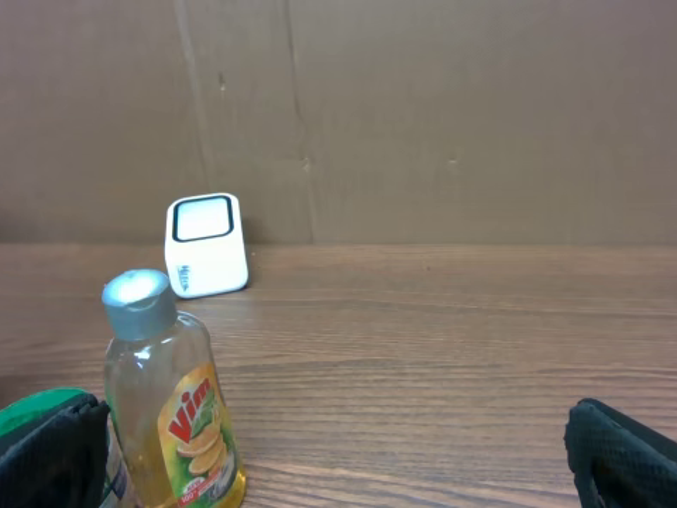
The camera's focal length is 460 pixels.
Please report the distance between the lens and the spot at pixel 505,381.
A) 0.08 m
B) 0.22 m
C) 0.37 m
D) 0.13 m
C
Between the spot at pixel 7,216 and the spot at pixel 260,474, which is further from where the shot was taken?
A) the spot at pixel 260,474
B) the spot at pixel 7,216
B
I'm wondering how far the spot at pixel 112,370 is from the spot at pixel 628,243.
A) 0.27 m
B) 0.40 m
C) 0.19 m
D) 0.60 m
D
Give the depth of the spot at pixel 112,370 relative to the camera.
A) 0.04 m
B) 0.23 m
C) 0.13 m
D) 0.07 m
B
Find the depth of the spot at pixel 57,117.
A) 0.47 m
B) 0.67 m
B
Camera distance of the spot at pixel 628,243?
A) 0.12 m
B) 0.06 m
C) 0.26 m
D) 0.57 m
D
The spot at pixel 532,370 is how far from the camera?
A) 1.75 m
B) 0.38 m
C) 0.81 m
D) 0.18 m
B
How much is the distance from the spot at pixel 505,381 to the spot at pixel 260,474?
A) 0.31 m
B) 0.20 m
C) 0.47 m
B
